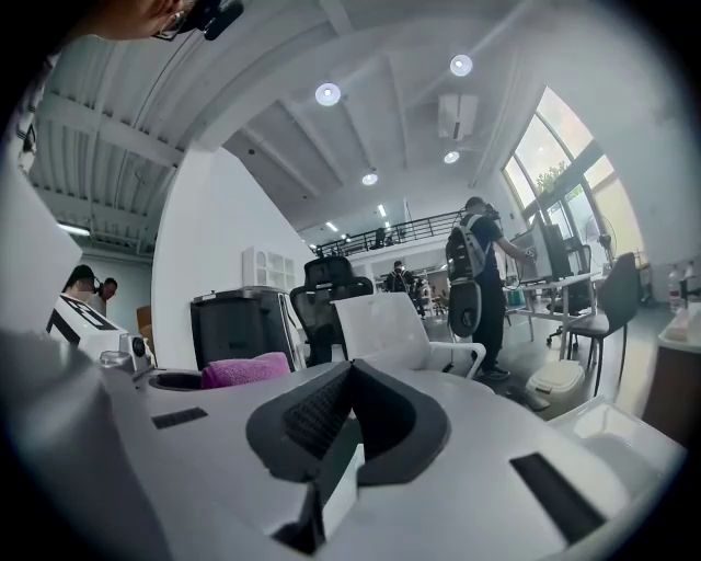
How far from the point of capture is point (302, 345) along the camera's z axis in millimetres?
1327

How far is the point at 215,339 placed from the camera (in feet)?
2.721

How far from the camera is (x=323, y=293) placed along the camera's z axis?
0.943m

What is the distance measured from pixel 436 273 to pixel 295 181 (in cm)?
631.4

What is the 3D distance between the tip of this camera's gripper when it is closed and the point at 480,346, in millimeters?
780

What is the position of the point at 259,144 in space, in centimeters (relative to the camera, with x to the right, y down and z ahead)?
(-282.2, -418.6, 380.6)

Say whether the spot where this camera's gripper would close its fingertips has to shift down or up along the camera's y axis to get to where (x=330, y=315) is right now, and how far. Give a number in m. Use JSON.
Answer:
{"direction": "down", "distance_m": 0.150}

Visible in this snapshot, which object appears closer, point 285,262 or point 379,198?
point 285,262

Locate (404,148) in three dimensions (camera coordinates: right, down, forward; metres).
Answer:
(1.744, -4.360, 4.451)

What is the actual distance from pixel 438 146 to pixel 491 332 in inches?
236.94

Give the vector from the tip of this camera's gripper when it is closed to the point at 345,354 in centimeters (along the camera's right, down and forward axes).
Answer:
(-2.7, 36.3, 78.8)

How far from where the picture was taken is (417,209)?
561.6 cm

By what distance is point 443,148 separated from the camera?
13.918 ft

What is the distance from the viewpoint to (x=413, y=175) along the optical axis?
5.426 metres

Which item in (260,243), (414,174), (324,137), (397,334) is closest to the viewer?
(397,334)

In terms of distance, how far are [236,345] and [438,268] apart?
21.435ft

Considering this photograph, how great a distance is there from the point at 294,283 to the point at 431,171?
20.486ft

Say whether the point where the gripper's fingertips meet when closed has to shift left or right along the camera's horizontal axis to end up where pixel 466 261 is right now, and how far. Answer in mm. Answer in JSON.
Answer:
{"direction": "right", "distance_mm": 917}

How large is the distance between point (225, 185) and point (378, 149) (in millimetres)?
4810

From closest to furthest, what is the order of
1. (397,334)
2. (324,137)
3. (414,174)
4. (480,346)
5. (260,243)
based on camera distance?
1. (480,346)
2. (397,334)
3. (260,243)
4. (324,137)
5. (414,174)

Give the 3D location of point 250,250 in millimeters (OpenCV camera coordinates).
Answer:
(-1526, -464, 2251)

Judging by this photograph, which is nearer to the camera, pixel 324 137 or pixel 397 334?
pixel 397 334

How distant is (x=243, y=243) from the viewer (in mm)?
2297

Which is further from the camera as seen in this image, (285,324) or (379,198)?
(379,198)

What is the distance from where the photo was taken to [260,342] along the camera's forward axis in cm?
88.0

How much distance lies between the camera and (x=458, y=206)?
5.111 m

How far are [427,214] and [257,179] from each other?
6239mm
